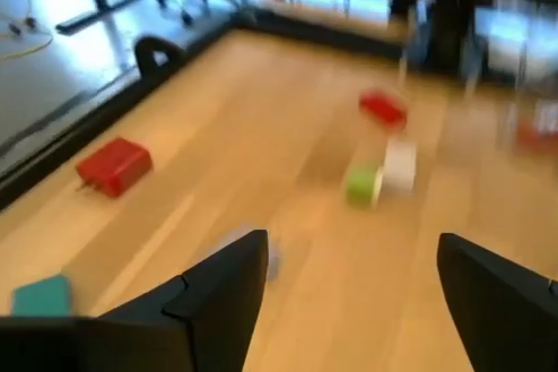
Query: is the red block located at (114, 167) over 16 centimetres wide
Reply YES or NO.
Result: NO.
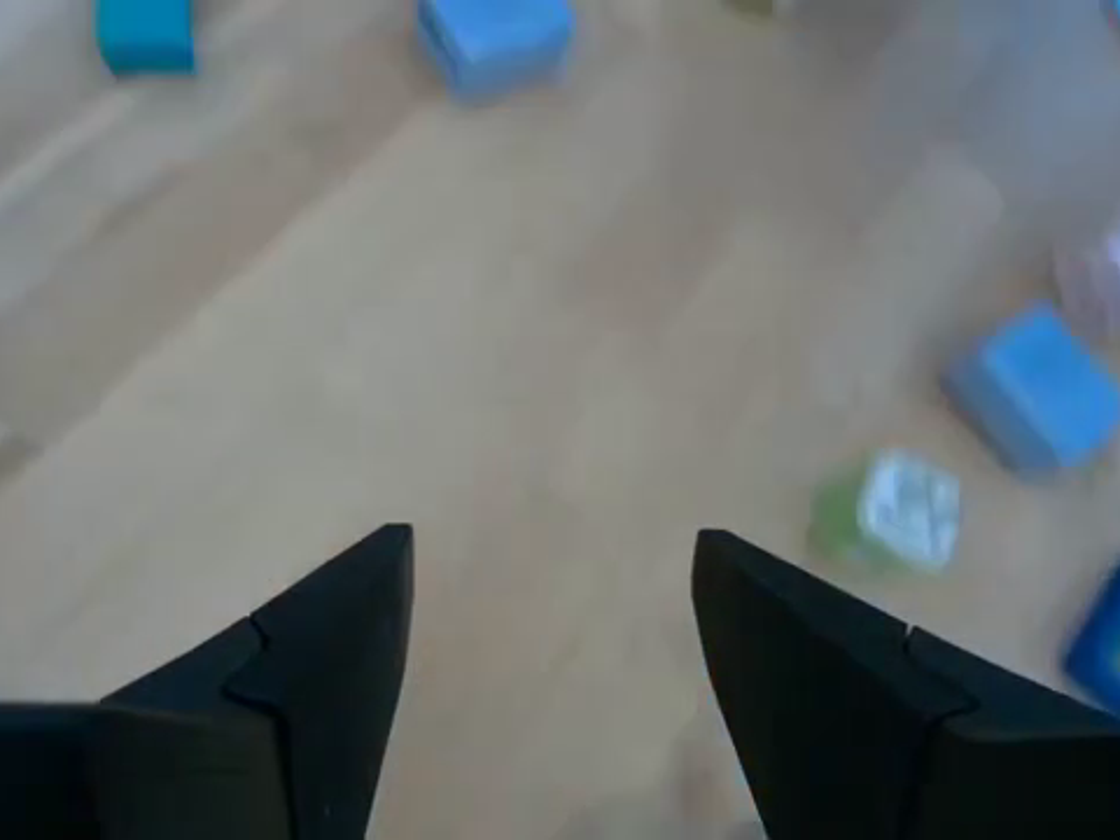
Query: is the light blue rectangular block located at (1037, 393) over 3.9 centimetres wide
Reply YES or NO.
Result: YES.
